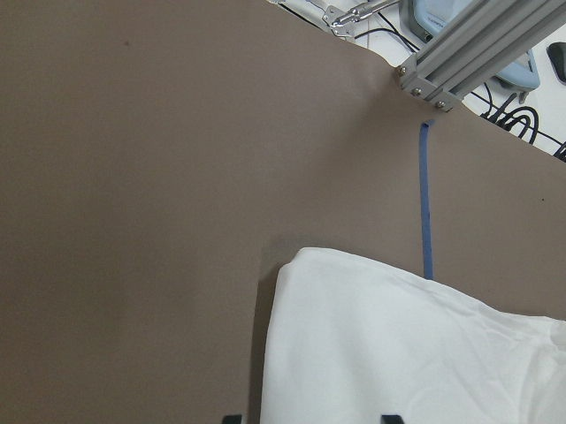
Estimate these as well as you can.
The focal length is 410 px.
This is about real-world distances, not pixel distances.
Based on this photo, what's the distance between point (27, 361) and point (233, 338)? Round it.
Around 0.11 metres.

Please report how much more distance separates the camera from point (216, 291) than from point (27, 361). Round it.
Something like 0.06 metres.

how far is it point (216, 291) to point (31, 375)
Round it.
0.10 metres or so.

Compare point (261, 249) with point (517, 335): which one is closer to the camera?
Point (261, 249) is closer to the camera.

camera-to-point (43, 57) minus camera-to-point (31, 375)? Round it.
Just about 0.06 metres.

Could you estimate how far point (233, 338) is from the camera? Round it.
The depth is 0.25 metres.

